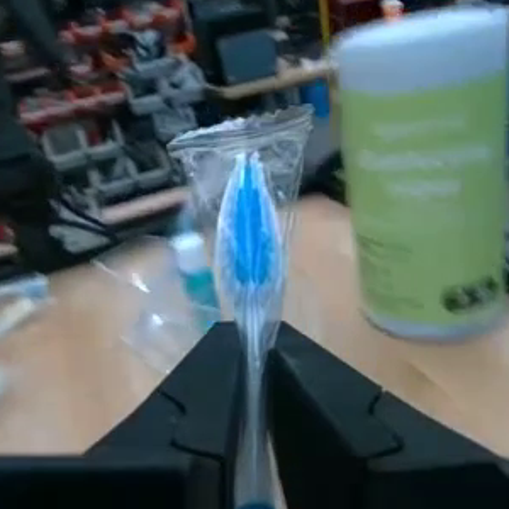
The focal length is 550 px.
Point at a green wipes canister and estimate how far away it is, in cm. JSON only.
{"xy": [421, 65], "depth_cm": 31.6}
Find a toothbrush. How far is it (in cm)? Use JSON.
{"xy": [248, 228], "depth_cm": 10.3}
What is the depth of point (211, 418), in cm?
6.6
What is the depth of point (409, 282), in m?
0.379
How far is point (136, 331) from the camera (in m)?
0.495
